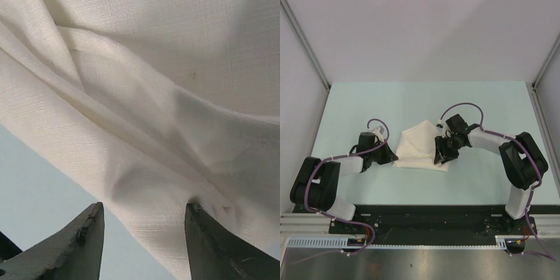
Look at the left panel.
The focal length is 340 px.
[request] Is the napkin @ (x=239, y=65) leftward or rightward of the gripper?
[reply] right
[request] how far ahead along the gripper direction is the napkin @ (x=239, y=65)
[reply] 2.4 cm
